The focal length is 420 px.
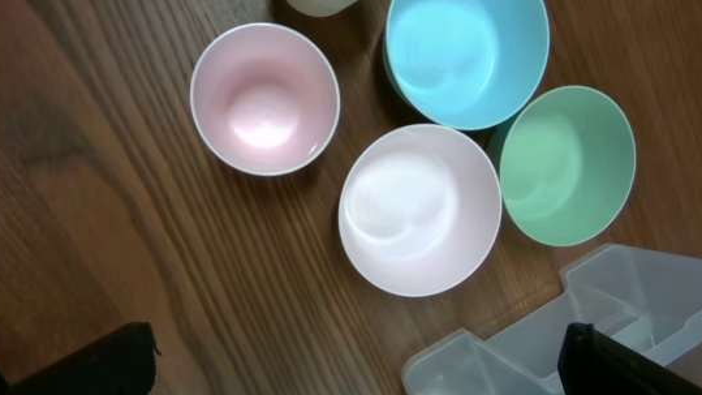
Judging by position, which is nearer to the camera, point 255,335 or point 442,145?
point 442,145

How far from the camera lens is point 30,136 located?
271 mm

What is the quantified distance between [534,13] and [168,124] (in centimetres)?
26.3

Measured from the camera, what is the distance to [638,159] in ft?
1.243

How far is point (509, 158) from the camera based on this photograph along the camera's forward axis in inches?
13.58

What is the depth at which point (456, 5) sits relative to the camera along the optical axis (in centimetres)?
31.5

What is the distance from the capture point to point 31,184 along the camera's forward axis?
0.901 ft

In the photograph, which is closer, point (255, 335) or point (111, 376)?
point (111, 376)

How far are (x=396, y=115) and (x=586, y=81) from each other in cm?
17.5

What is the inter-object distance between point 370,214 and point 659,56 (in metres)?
0.299

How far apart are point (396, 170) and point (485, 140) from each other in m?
0.076

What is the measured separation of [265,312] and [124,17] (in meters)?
0.223

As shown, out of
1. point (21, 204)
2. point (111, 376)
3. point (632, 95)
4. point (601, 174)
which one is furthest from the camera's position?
point (632, 95)

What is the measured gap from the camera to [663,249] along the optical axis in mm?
400

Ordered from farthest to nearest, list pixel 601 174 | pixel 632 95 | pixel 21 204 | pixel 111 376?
pixel 632 95, pixel 601 174, pixel 21 204, pixel 111 376

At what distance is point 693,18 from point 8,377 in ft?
2.020

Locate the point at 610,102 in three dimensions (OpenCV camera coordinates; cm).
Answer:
(19.3, -7.1, 30.7)

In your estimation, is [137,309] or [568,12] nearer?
[137,309]

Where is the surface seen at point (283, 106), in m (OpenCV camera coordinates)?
(-0.047, -0.064, 0.299)

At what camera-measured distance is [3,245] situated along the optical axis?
277mm

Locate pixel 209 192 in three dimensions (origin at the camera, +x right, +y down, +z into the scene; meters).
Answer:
(-0.099, -0.004, 0.299)

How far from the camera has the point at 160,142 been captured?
11.32 inches

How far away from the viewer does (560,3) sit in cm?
33.8
